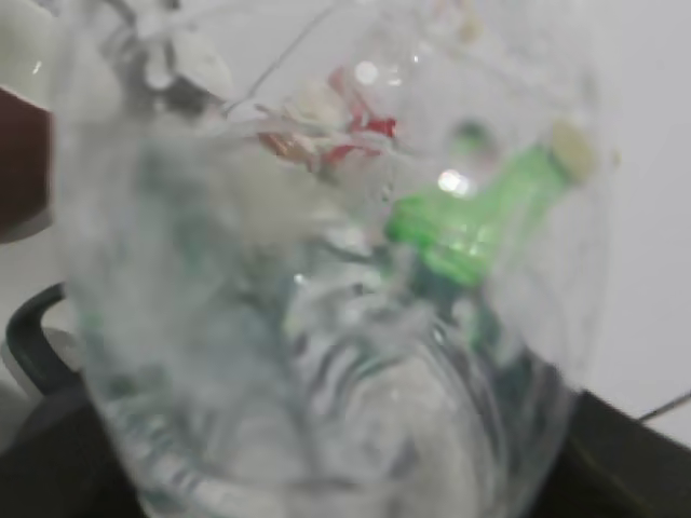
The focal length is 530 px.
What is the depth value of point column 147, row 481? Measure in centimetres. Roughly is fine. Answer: 7
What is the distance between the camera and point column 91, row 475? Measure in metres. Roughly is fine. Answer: 0.06
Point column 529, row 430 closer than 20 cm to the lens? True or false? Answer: True
